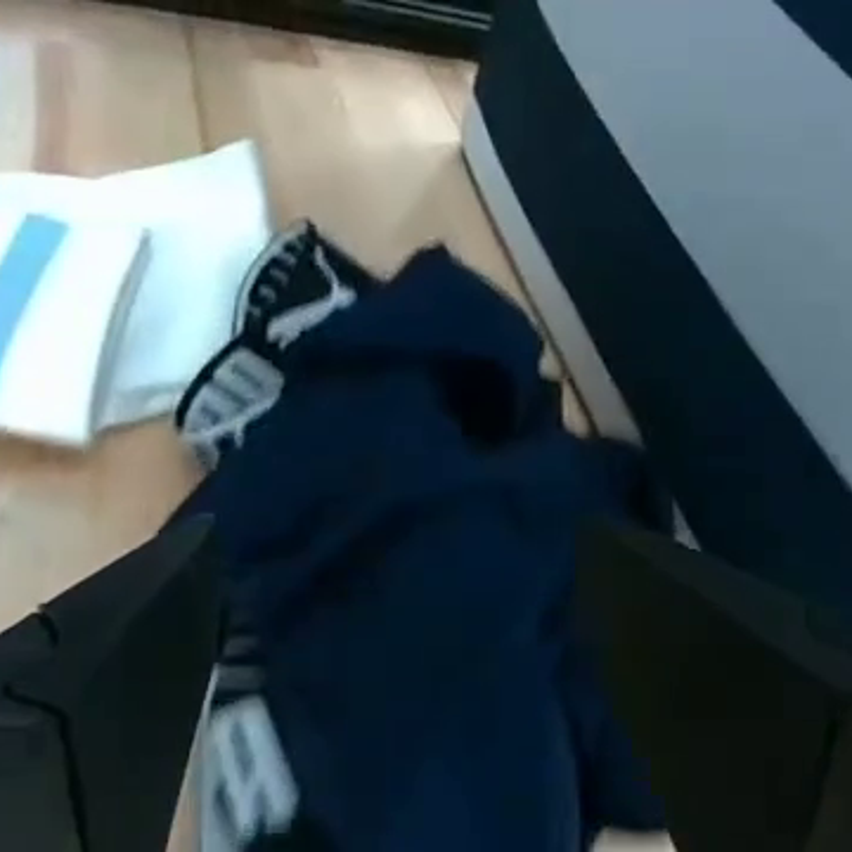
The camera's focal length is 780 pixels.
The lateral shift required before the jaws line up with the dark garment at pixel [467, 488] is 0.7 inches to the right.
Projected onto the approach axis, the distance from the fingertips to the dark garment comes to 2.8 inches.
